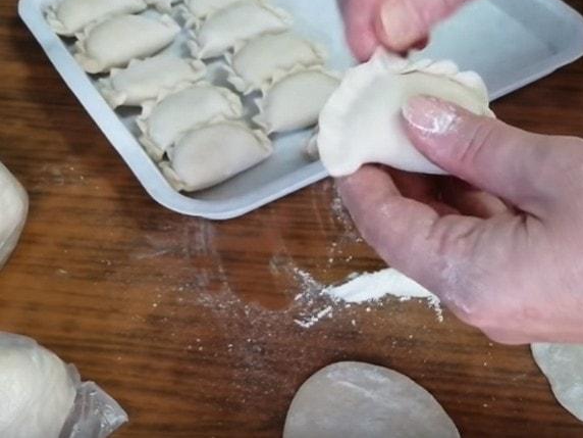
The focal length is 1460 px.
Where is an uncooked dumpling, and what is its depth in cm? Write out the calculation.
Location: (381, 106)
Edge pixels: (320, 147), (471, 71)
Size in pixels = √((471 − 320)² + (147 − 71)²) = 169 px
True size ≈ 8.1 cm
Depth = focal length × true size / size in pixels = 1460 × 8.1 / 169 = 70.0 cm
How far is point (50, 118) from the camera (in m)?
0.878
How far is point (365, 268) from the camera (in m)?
0.801
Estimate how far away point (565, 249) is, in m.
0.623
